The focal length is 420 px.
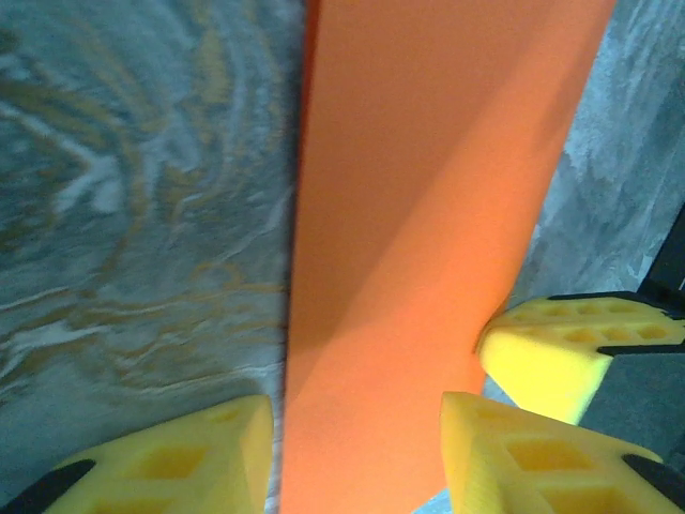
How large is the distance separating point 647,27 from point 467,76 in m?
0.105

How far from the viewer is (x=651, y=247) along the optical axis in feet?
0.920

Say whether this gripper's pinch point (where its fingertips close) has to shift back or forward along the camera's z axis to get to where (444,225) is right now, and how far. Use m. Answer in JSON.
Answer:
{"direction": "forward", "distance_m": 0.019}

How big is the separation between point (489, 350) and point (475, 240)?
47 millimetres

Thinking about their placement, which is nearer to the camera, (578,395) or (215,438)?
(215,438)

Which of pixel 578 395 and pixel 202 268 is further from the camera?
pixel 578 395

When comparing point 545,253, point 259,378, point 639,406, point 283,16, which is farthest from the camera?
point 545,253

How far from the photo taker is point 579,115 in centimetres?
14.1

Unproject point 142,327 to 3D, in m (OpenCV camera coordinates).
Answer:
(-0.034, 0.011, 0.069)

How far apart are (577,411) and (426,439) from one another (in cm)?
5.4

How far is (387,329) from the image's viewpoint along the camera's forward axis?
11.3cm

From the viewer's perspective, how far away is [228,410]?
0.081 metres

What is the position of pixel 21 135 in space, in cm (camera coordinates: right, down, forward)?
(-3.9, -1.5, 5.0)

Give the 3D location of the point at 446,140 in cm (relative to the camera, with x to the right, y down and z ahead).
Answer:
(2.3, -2.7, 9.8)

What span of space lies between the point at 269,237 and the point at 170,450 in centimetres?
4.0

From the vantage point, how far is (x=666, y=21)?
158 millimetres

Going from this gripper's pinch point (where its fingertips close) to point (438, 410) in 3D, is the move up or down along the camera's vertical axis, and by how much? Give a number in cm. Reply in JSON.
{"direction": "down", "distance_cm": 2.1}

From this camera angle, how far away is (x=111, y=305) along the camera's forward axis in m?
0.064

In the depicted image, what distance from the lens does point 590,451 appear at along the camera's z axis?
2.50 inches

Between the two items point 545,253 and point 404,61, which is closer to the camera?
point 404,61

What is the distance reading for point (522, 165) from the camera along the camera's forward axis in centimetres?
12.6

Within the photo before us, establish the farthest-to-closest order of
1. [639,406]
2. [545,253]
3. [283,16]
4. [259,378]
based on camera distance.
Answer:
1. [545,253]
2. [639,406]
3. [259,378]
4. [283,16]

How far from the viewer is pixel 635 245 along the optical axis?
251 mm

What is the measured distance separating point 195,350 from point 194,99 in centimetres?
4.4

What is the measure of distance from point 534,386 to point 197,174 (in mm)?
125

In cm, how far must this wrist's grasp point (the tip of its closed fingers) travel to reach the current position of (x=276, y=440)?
2.3

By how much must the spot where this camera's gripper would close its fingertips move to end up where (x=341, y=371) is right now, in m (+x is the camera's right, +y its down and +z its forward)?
(-0.003, -0.006, 0.014)
